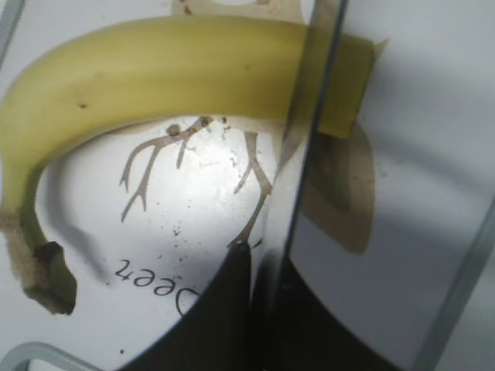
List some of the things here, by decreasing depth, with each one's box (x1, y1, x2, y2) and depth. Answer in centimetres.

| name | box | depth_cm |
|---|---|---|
| white cutting board | [0, 0, 495, 371] | 15.0 |
| yellow banana | [0, 17, 374, 313] | 12.7 |

